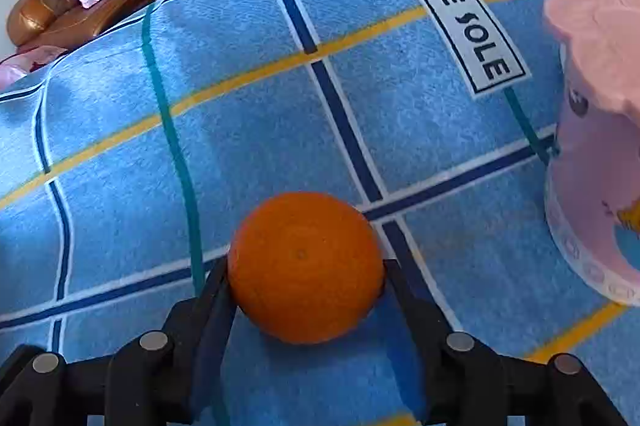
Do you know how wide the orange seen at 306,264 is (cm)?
Around 4.5 centimeters

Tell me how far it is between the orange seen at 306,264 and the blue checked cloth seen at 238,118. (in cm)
Around 9.7 centimeters

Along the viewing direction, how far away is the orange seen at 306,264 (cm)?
Around 9.8 centimeters

